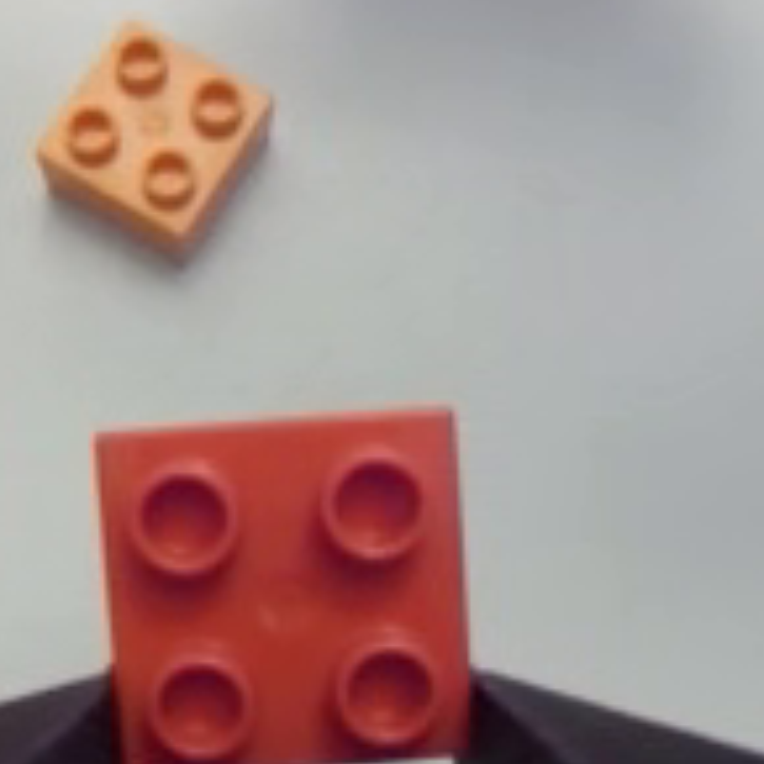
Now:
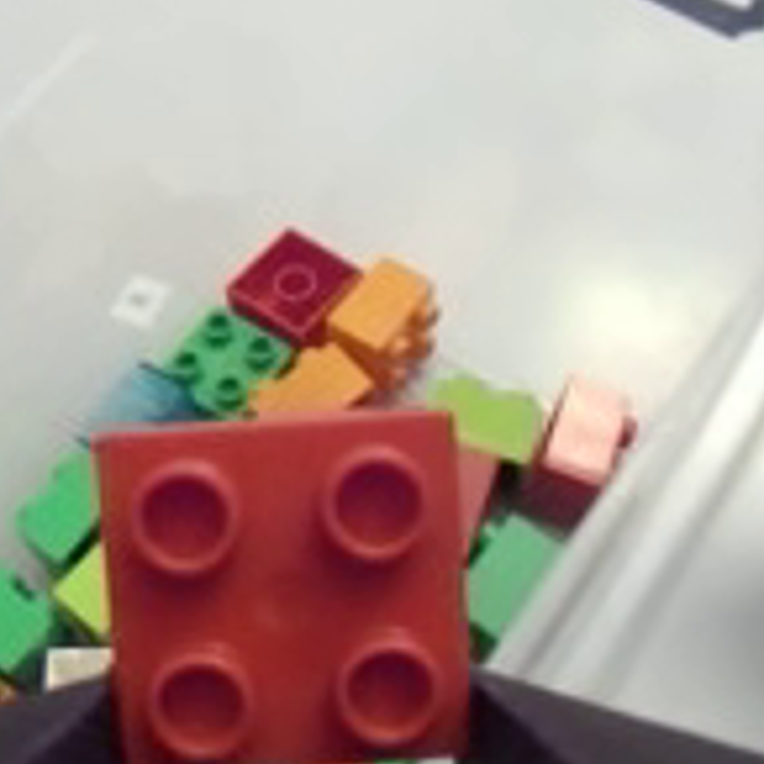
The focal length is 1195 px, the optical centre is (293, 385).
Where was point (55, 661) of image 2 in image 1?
out of view
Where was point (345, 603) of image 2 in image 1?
moved
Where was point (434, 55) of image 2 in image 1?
out of view
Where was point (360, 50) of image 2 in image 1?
out of view
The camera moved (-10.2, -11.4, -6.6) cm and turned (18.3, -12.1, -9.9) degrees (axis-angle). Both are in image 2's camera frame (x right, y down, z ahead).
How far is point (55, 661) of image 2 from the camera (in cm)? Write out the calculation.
In image 1: out of view, so can't triangulate
Estimated depth ≈ 31.5 cm
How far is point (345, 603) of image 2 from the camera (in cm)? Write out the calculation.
In image 1: it moved, so can't triangulate
Estimated depth ≈ 10.8 cm
